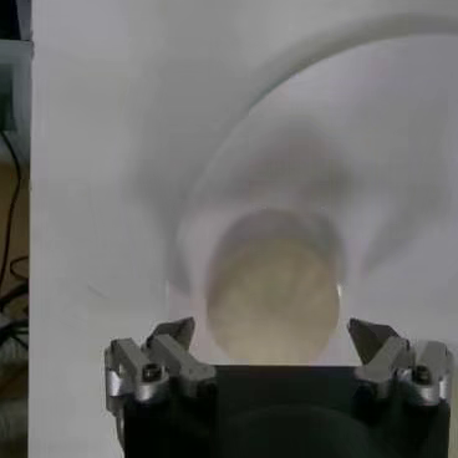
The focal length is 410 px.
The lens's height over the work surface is 0.267 meters.
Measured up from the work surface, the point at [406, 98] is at 0.016 meters.
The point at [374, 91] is 0.017 meters above the work surface.
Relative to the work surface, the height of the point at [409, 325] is 0.000 meters.
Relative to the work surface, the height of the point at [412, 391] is 0.145 meters.
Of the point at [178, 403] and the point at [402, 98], the point at [402, 98] is lower.
